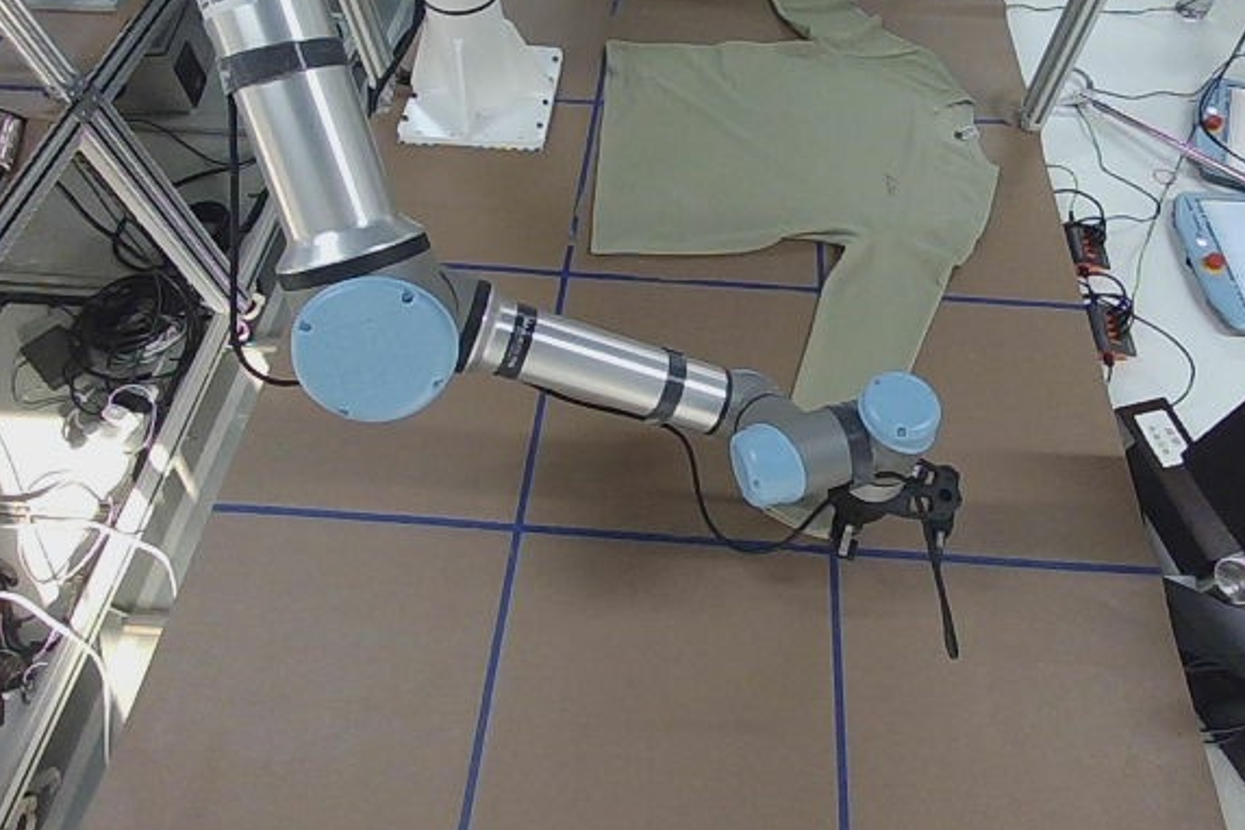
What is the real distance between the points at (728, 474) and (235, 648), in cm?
62.3
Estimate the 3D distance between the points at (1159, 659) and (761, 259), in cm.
72.6
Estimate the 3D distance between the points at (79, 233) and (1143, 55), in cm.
269.9
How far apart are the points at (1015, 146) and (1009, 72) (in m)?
0.209
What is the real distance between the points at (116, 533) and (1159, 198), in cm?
222.5
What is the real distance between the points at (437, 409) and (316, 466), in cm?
17.0
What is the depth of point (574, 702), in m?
0.908
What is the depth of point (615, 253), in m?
1.269
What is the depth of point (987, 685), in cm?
91.5
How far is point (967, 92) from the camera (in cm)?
149.1
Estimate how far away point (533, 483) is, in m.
1.057
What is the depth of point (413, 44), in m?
1.396
